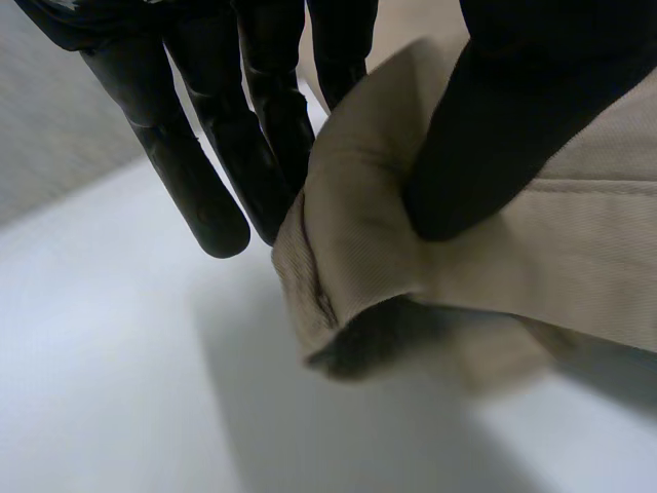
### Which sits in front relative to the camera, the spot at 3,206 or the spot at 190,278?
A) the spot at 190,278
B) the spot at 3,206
A

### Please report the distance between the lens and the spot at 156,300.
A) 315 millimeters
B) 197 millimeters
A

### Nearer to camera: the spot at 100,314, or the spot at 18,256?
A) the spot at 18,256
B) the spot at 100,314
B

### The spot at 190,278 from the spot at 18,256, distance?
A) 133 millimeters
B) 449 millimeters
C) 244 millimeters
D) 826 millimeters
C

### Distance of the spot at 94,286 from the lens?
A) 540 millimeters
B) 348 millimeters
B

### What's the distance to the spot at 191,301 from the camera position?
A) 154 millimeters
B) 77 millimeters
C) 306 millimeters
C

